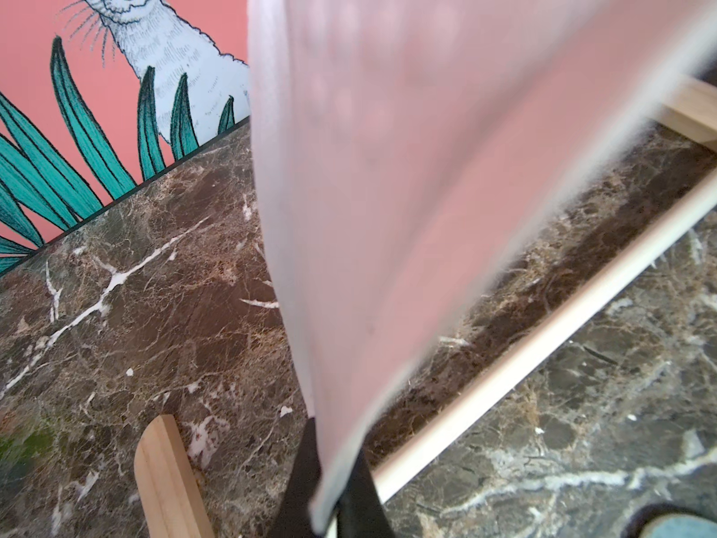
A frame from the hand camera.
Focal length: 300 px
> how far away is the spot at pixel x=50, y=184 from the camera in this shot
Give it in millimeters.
Around 276mm.
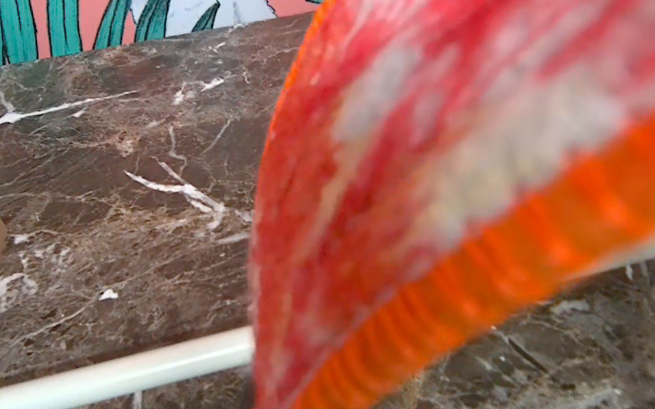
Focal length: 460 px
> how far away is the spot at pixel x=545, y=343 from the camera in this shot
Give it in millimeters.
Around 210mm.
